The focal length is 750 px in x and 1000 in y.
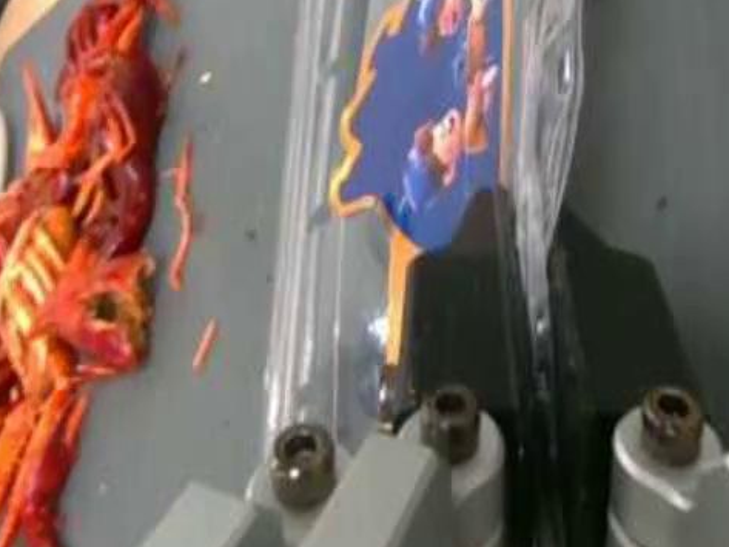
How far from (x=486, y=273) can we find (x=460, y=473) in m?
0.030

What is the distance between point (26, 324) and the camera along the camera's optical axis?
318mm

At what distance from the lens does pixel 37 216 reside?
0.333 m

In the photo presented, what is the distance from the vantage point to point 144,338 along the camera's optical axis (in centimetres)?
29.0

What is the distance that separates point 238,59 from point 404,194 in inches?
5.87

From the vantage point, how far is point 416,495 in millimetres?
77

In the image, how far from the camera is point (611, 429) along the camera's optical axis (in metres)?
0.093

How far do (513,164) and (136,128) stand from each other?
0.697 ft

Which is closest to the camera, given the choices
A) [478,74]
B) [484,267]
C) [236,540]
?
[236,540]

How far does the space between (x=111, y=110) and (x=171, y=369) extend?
0.092 meters

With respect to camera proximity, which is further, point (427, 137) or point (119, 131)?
point (119, 131)

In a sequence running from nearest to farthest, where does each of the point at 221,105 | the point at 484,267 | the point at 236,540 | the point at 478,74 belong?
the point at 236,540 → the point at 484,267 → the point at 478,74 → the point at 221,105

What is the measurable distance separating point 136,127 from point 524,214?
0.222 meters

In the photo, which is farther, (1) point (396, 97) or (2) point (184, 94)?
(2) point (184, 94)

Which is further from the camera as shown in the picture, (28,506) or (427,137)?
(28,506)

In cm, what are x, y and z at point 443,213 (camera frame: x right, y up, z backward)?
(1.7, 1.0, -15.9)

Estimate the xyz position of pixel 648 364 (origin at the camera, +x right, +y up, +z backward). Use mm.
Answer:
(38, -9, -97)

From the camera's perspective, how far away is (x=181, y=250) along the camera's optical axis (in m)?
0.286

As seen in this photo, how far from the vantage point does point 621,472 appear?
0.087 m

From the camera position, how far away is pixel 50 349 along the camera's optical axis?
318 mm

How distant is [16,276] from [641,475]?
29.6 centimetres

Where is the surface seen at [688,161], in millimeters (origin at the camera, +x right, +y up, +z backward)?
(67, 17, -148)

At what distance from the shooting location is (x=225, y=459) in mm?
238
